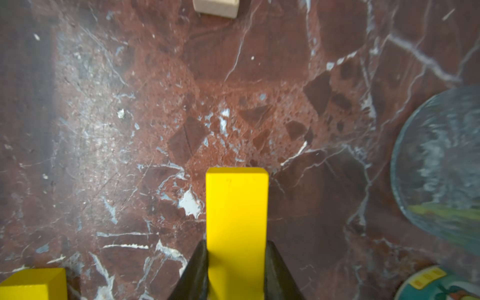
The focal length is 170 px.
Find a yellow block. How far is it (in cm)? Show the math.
Pixel: (237, 186)
Edge pixels: (206, 233), (266, 233)
Size in pixels = 266 - 206 = 60 px
True size ≈ 2.9 cm
Distance from the camera = focal length * true size / size in pixels = 170 * 2.9 / 60 = 8.2 cm
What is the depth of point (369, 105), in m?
0.14
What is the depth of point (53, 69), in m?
0.11
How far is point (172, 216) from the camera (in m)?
0.13
